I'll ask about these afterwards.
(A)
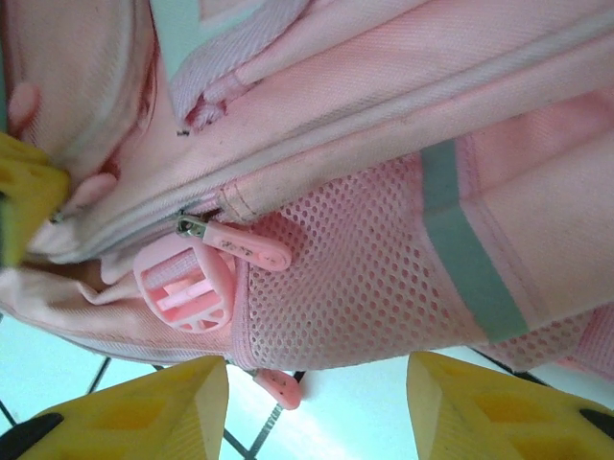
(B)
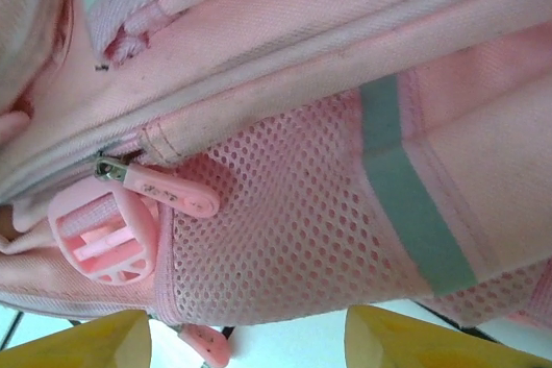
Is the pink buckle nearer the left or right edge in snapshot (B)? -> Left
